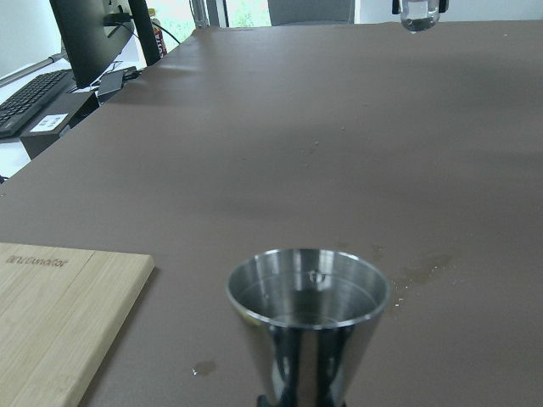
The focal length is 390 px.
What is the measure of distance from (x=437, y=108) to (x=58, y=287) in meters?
0.61

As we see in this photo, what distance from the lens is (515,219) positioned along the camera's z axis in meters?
0.43

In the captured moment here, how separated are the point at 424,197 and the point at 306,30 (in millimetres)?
833

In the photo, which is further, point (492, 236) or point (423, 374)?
point (492, 236)

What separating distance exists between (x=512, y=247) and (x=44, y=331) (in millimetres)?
450

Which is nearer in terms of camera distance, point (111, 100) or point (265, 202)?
point (265, 202)

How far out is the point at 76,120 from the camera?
2.857 ft

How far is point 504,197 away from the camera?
46.5 cm

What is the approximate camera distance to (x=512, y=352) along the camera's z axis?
310mm

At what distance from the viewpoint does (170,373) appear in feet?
1.04

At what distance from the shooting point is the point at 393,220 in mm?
448

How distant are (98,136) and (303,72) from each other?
1.451 ft

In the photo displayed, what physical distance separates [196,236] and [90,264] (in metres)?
0.11

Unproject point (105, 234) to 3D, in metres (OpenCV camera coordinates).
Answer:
(-0.196, 0.034, 0.465)

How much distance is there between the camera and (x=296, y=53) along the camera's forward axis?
969 mm

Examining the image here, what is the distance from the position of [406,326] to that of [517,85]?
60.1cm

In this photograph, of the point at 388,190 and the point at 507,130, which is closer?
the point at 388,190

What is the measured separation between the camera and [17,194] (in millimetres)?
549

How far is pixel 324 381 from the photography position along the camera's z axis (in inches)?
4.21

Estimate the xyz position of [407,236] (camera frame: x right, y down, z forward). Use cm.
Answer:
(14.6, 3.3, 42.5)

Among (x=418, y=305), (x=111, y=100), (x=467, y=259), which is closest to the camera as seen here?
(x=418, y=305)

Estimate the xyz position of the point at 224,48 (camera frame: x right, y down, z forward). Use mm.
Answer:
(-127, -419, 1050)

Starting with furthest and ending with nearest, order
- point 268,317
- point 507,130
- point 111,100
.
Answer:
1. point 111,100
2. point 507,130
3. point 268,317
